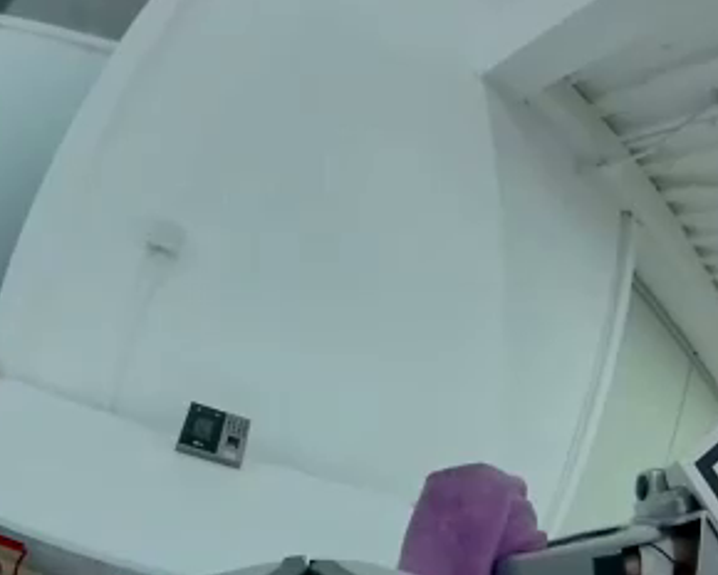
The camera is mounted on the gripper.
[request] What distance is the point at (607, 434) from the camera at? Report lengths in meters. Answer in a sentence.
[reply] The point at (607, 434) is at a depth of 2.072 meters.
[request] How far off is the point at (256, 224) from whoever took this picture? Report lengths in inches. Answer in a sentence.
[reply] Along the camera's viewing axis, the point at (256, 224) is 42.4 inches out.
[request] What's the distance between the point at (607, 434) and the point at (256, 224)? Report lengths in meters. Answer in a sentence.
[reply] Taking depth into account, the point at (607, 434) and the point at (256, 224) are 2.382 meters apart.
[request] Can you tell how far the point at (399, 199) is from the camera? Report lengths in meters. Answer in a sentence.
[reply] In camera coordinates, the point at (399, 199) has a depth of 1.305 meters.
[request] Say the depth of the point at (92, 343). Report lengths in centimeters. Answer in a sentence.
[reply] The range from the camera to the point at (92, 343) is 83.4 centimeters.
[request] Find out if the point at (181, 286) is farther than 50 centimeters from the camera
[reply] Yes
